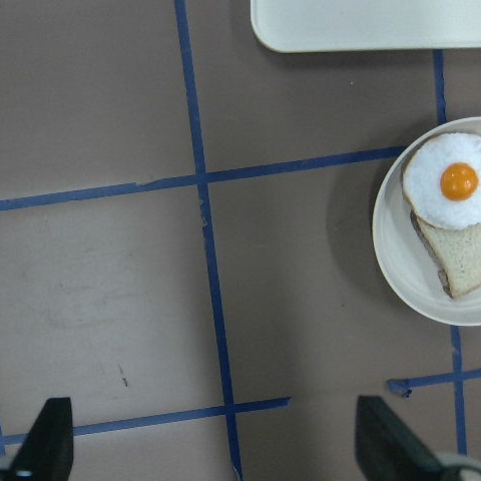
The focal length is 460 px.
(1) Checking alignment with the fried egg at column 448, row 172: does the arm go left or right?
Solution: right
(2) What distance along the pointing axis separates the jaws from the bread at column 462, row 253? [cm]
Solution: around 29.4 cm
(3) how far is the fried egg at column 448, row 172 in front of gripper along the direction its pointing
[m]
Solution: around 0.282 m
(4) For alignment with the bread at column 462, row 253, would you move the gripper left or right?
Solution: right
